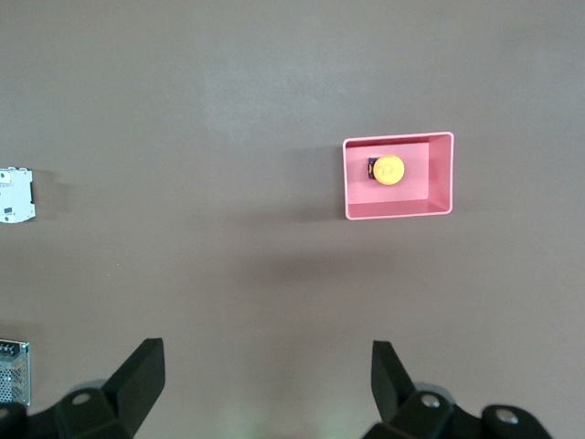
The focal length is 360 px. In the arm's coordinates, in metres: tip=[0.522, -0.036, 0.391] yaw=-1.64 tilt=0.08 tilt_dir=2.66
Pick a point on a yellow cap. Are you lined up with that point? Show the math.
Yellow cap: at (388, 166)
Going straight down, the gripper lands at: (293, 211)
Gap right in the picture: about 0.125 m
Gap up in the picture: about 0.071 m
Picture right, in the arm's axes = (cos(yaw), sin(yaw)) = (cos(-1.64), sin(-1.64)) = (-0.069, -0.998)
Picture up, in the arm's axes = (-sin(yaw), cos(yaw)) = (0.998, -0.069)
Move = gap right * picture right + gap up * picture up = 0.125 * (-0.069, -0.998) + 0.071 * (0.998, -0.069) = (0.062, -0.130) m
New position = tip + move = (0.522, -0.036) + (0.062, -0.130) = (0.584, -0.166) m
Length of the move = sqrt(0.062^2 + (-0.130)^2) = 0.144 m
Lined up (within 0.02 m)? 0.144 >= 0.02, so no
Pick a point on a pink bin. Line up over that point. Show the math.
Pink bin: at (423, 192)
Going straight down, the gripper lands at: (293, 211)
Gap right in the picture: about 0.200 m
Gap up in the picture: about 0.029 m
Picture right, in the arm's axes = (cos(yaw), sin(yaw)) = (cos(-1.64), sin(-1.64)) = (-0.069, -0.998)
Picture up, in the arm's axes = (-sin(yaw), cos(yaw)) = (0.998, -0.069)
Move = gap right * picture right + gap up * picture up = 0.200 * (-0.069, -0.998) + 0.029 * (0.998, -0.069) = (0.015, -0.202) m
New position = tip + move = (0.522, -0.036) + (0.015, -0.202) = (0.537, -0.238) m
Length of the move = sqrt(0.015^2 + (-0.202)^2) = 0.203 m
Already lined up (within 0.02 m)? 0.203 >= 0.02, so no
